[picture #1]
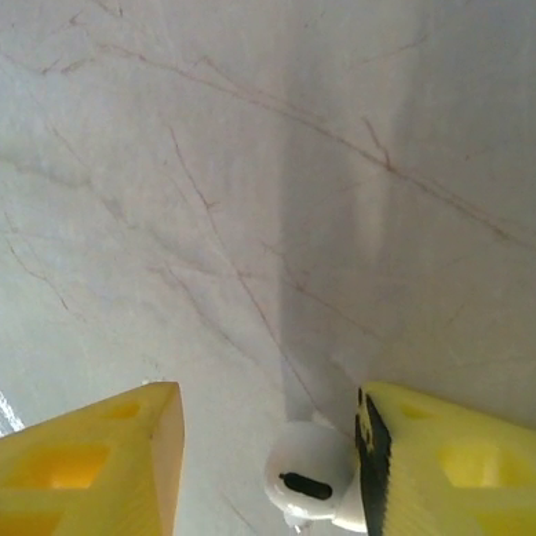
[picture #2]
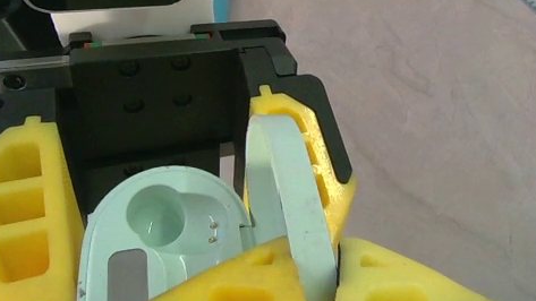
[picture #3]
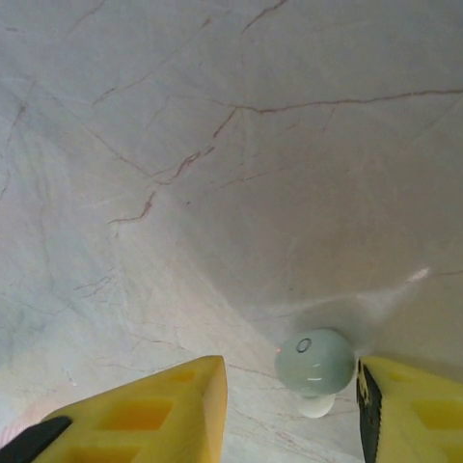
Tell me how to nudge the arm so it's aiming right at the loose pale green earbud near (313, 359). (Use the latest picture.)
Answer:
0.6 cm to the right, then 0.5 cm up
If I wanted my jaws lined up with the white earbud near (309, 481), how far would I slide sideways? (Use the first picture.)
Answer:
0.7 cm to the right
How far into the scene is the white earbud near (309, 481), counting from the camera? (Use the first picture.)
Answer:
9.6 cm
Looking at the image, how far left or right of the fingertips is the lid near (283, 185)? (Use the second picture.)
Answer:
0.7 cm to the left
